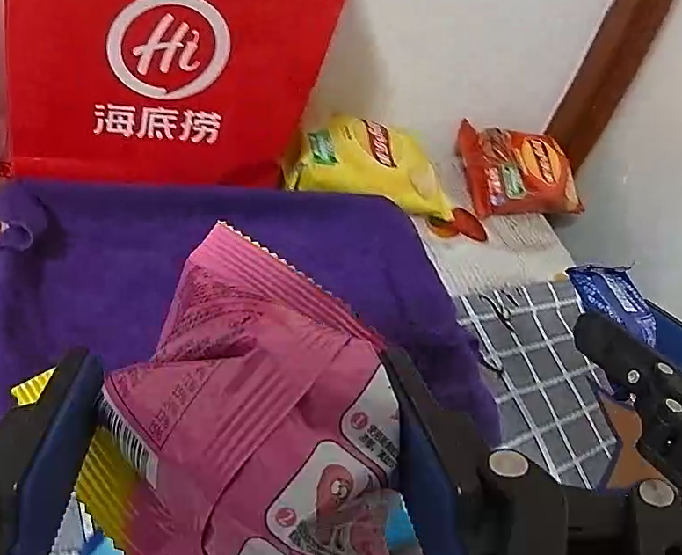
Prompt: Given the point at (66, 448) and the point at (543, 7), return the one farther from the camera.
Response: point at (543, 7)

Prompt: When you look at this picture and think about how far things are from the camera, which would you say is nearer, the point at (237, 70) or the point at (299, 172)?
Response: point at (237, 70)

Prompt: Is it more than 12 centimeters from the camera to the point at (415, 492)? (yes/no)
Response: No

Prompt: how about the point at (443, 109), is it farther than 100 centimeters from the camera
(yes/no)
Response: No

